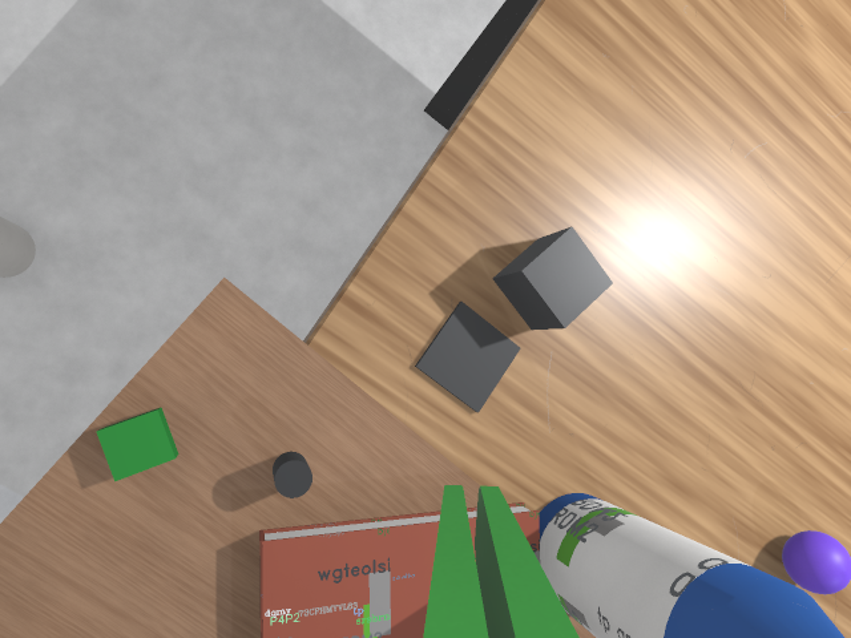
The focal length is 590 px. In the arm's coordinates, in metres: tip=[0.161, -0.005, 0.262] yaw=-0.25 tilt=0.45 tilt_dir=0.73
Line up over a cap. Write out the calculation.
Cap: at (291, 475)
Spot straight below the gripper: (313, 393)
Offset right in the image ≈ -0.012 m
Offset up in the image ≈ -0.038 m
Image right, in the arm's axes = (cos(yaw), sin(yaw)) = (cos(-0.25), sin(-0.25)) = (0.969, -0.247)
Image up, in the arm's axes = (-sin(yaw), cos(yaw)) = (0.247, 0.969)
Move = offset right * image right + offset up * image up = -0.012 * (0.969, -0.247) + (-0.038) * (0.247, 0.969) = (-0.021, -0.034) m
New position = tip + move = (0.161, -0.005) + (-0.021, -0.034) = (0.140, -0.039) m
Length of the move = sqrt((-0.021)^2 + (-0.034)^2) = 0.040 m
Already lined up (within 0.02 m)? 0.040 >= 0.02, so no
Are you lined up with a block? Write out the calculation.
Block: at (137, 444)
Spot straight below the gripper: (313, 393)
Offset right in the image ≈ -0.085 m
Offset up in the image ≈ -0.025 m
Image right, in the arm's axes = (cos(yaw), sin(yaw)) = (cos(-0.25), sin(-0.25)) = (0.969, -0.247)
Image up, in the arm's axes = (-sin(yaw), cos(yaw)) = (0.247, 0.969)
Move = offset right * image right + offset up * image up = -0.085 * (0.969, -0.247) + (-0.025) * (0.247, 0.969) = (-0.089, -0.003) m
New position = tip + move = (0.161, -0.005) + (-0.089, -0.003) = (0.072, -0.008) m
Length of the move = sqrt((-0.089)^2 + (-0.003)^2) = 0.089 m
Lined up (within 0.02 m)? 0.089 >= 0.02, so no
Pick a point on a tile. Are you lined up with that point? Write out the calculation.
Tile: at (468, 356)
Spot straight below the gripper: (313, 393)
Offset right in the image ≈ 0.090 m
Offset up in the image ≈ 0.023 m
Image right, in the arm's axes = (cos(yaw), sin(yaw)) = (cos(-0.25), sin(-0.25)) = (0.969, -0.247)
Image up, in the arm's axes = (-sin(yaw), cos(yaw)) = (0.247, 0.969)
Move = offset right * image right + offset up * image up = 0.090 * (0.969, -0.247) + 0.023 * (0.247, 0.969) = (0.093, 0.000) m
New position = tip + move = (0.161, -0.005) + (0.093, 0.000) = (0.254, -0.005) m
Length of the move = sqrt(0.093^2 + 0.000^2) = 0.093 m
Lined up (within 0.02 m)? 0.093 >= 0.02, so no
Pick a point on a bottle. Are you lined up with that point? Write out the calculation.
Bottle: at (662, 580)
Spot straight below the gripper: (313, 393)
Offset right in the image ≈ 0.142 m
Offset up in the image ≈ -0.070 m
Image right, in the arm's axes = (cos(yaw), sin(yaw)) = (cos(-0.25), sin(-0.25)) = (0.969, -0.247)
Image up, in the arm's axes = (-sin(yaw), cos(yaw)) = (0.247, 0.969)
Move = offset right * image right + offset up * image up = 0.142 * (0.969, -0.247) + (-0.070) * (0.247, 0.969) = (0.120, -0.103) m
New position = tip + move = (0.161, -0.005) + (0.120, -0.103) = (0.281, -0.108) m
Length of the move = sqrt(0.120^2 + (-0.103)^2) = 0.158 m
Lined up (within 0.02 m)? 0.158 >= 0.02, so no
